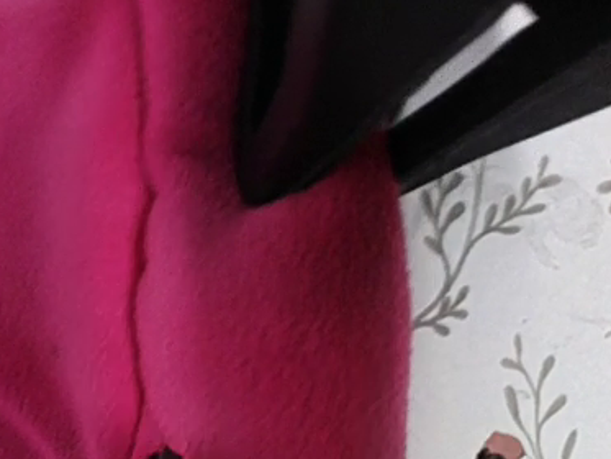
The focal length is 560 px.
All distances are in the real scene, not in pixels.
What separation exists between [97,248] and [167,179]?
1.09 inches

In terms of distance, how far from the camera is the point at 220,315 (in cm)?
8.7

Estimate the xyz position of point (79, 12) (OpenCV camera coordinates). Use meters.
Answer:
(-0.056, -0.052, 0.121)

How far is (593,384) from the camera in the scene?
4.95 inches

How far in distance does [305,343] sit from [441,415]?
59 mm

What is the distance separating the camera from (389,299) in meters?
0.091

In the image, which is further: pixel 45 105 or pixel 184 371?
pixel 45 105

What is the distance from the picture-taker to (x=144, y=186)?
0.109m

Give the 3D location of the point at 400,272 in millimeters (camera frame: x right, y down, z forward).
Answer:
(16, 7, 94)

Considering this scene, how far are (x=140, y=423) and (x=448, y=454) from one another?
73 millimetres

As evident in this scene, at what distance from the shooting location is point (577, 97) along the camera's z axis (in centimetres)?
6.8

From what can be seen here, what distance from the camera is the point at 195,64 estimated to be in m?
0.099

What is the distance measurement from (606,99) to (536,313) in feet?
0.232

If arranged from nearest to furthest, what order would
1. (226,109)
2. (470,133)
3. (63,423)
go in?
1. (470,133)
2. (226,109)
3. (63,423)

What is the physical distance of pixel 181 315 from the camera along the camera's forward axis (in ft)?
0.289

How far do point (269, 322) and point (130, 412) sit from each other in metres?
0.049

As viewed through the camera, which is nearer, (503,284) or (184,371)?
(184,371)

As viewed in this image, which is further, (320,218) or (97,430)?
(97,430)

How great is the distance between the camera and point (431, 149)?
8.2cm

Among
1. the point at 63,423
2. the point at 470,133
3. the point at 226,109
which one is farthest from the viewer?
the point at 63,423

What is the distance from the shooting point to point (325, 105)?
69mm

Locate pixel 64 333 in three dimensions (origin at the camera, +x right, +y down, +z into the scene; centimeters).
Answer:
(-5.5, 2.4, 11.8)

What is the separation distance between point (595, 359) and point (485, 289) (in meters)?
0.036
